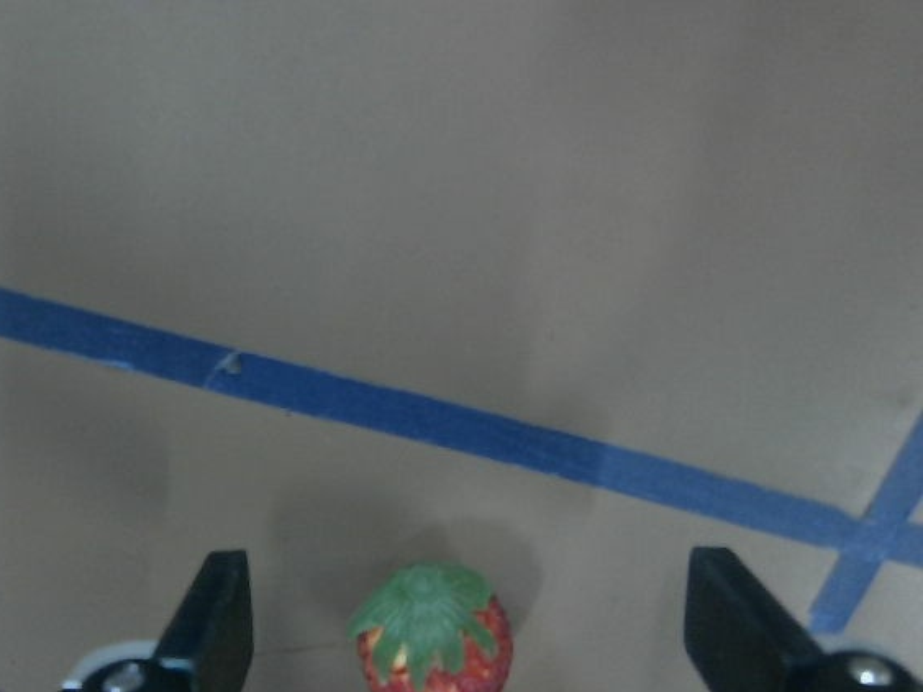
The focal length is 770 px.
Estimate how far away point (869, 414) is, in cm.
15.0
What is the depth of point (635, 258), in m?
0.139
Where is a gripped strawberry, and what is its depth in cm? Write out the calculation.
Pixel: (433, 632)
Opposite edges: (364, 673), (507, 620)
Size in pixels = sqrt((507 - 364)**2 + (673 - 620)**2) = 153 px
Real size ~ 3.0 cm
Depth = focal length * real size / size in pixels = 770 * 3.0 / 153 = 15.1 cm
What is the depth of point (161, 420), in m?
0.151
